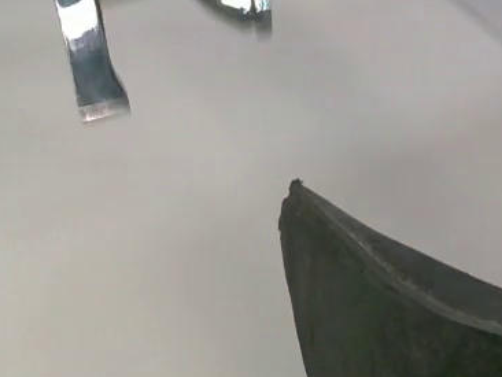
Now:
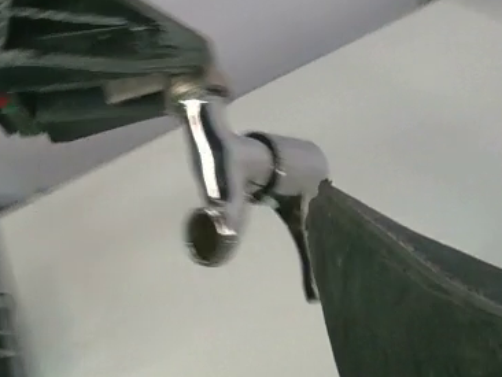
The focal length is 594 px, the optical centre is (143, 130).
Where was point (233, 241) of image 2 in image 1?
moved
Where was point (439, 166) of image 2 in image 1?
[290, 57]
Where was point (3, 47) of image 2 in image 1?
moved
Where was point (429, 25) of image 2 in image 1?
out of view
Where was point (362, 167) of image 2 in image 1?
[221, 45]
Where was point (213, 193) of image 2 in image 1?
moved
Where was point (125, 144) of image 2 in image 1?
out of view
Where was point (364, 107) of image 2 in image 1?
out of view
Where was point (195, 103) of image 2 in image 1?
out of view
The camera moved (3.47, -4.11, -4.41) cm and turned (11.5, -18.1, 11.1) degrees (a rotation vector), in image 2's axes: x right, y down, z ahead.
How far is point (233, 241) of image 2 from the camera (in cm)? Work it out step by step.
Match in image 1: it moved, so can't triangulate
Depth by eye ≈ 20.5 cm
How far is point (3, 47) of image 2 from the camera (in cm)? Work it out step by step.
Match in image 1: it moved, so can't triangulate
Depth by eye ≈ 23.1 cm
